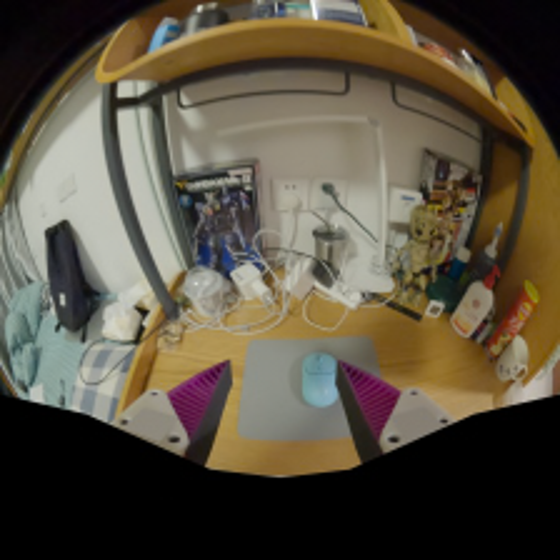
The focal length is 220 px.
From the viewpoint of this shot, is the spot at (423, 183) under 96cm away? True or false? true
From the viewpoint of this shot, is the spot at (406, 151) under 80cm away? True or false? true
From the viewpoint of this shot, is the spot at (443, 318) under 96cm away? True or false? true
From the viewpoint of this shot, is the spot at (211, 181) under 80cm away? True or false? true
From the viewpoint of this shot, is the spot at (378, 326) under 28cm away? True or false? false
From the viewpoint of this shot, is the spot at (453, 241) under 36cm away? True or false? false
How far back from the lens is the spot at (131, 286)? Along the camera's viewing axis, the spot at (131, 286) is 75.8cm out.
